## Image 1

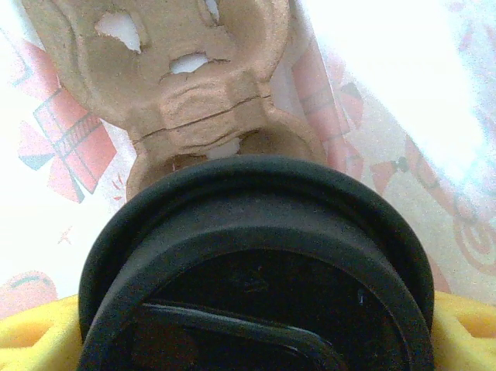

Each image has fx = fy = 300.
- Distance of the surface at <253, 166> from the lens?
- ~6.3 cm
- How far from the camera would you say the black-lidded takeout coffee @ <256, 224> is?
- ~5.4 cm
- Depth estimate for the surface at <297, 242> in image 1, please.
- ~5.4 cm
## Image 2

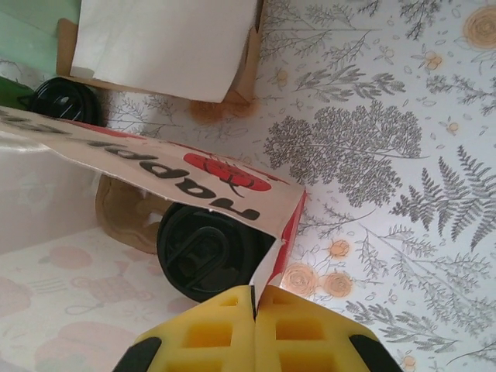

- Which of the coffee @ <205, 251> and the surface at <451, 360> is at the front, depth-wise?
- the coffee @ <205, 251>
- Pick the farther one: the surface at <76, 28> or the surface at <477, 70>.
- the surface at <76, 28>
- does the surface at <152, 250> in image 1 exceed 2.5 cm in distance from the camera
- yep
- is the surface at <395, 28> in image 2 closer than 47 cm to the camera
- yep
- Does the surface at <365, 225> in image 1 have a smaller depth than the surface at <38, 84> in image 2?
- yep
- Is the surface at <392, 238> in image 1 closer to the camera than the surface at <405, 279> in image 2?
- yep
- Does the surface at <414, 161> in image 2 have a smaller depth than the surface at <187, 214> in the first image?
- nope
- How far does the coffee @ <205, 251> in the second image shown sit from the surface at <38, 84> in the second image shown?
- ~35.2 cm
